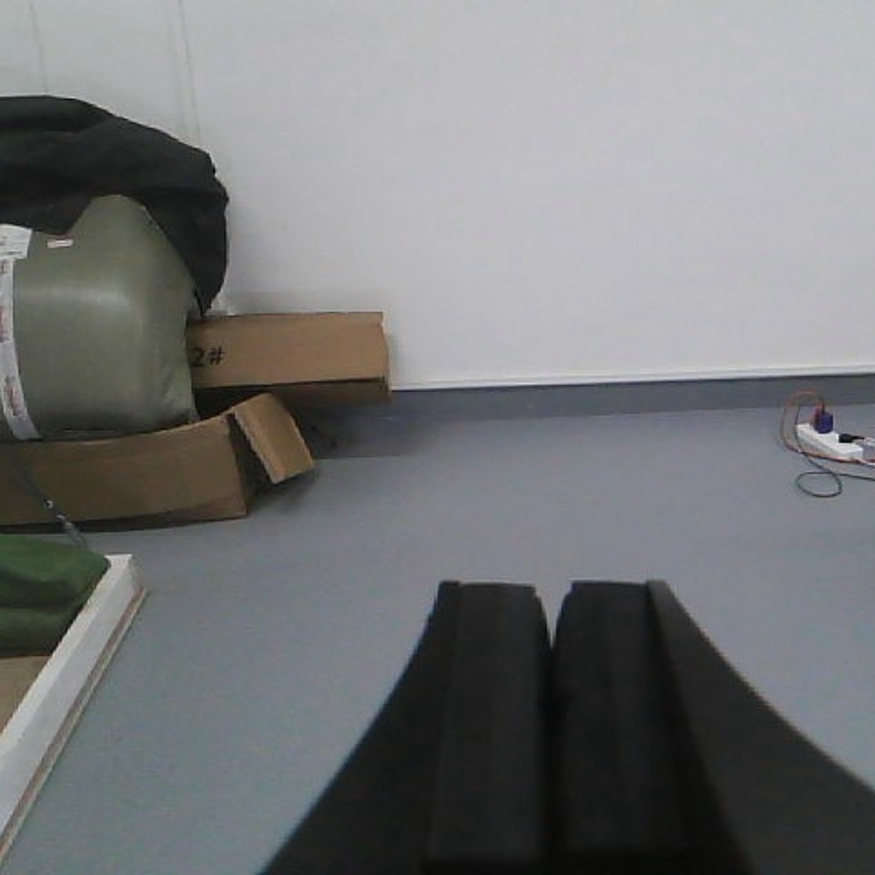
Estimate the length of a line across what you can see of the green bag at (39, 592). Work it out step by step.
True span ≈ 19.3 cm
Edge pixels: (39, 540), (39, 653)
Apparent span = 653 - 540 = 113 px
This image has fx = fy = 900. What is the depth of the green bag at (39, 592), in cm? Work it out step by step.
Distance = focal length × true span / apparent span = 900 × 19.3 / 113 = 153.7 cm
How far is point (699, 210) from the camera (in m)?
2.460
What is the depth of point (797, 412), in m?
2.643
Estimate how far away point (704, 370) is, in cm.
264.2
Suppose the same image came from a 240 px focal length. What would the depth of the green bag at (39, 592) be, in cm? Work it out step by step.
Distance = focal length × true span / apparent span = 240 × 19.3 / 113 = 41.0 cm
